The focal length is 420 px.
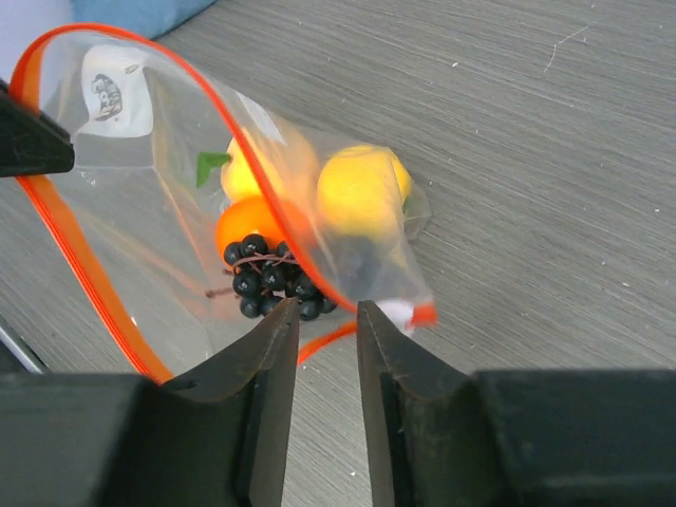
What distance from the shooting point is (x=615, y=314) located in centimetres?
31.0

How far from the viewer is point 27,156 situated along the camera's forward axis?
6.85 inches

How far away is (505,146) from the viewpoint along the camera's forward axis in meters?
0.364

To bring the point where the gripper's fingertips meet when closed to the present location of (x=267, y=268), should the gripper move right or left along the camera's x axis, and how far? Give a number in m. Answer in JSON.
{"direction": "left", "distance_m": 0.040}

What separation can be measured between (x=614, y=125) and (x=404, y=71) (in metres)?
0.193

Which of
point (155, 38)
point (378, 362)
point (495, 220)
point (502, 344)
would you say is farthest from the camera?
point (155, 38)

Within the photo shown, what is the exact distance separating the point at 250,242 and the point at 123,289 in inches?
9.84

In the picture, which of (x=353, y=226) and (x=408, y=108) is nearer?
(x=353, y=226)

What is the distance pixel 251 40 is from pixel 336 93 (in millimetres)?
136

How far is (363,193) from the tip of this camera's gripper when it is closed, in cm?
17.1

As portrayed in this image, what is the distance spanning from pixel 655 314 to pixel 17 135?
40.1 cm

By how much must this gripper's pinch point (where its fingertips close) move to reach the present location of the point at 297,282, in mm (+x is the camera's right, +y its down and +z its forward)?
(-21, -2, 123)

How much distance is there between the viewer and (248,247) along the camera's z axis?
0.882ft

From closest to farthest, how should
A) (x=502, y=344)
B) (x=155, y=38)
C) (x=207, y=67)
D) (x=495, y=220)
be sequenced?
(x=502, y=344) < (x=495, y=220) < (x=207, y=67) < (x=155, y=38)

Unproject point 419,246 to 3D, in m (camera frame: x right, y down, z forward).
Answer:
(0.077, -0.010, 0.365)

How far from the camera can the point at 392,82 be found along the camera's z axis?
1.349 ft

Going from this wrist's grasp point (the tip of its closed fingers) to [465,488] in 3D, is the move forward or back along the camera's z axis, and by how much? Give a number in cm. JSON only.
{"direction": "back", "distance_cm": 10.9}

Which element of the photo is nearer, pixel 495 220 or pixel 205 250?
pixel 495 220

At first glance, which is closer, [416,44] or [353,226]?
[353,226]

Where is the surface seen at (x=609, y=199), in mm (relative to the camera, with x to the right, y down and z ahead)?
(223, -48, 330)

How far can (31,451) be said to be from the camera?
31mm

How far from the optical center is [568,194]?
1.114 feet

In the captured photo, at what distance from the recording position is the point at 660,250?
312mm

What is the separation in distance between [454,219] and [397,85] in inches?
5.96

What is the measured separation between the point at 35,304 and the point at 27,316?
0.051 feet

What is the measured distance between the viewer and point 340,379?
0.357m

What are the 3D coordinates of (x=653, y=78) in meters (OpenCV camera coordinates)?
(0.268, -0.150, 0.342)
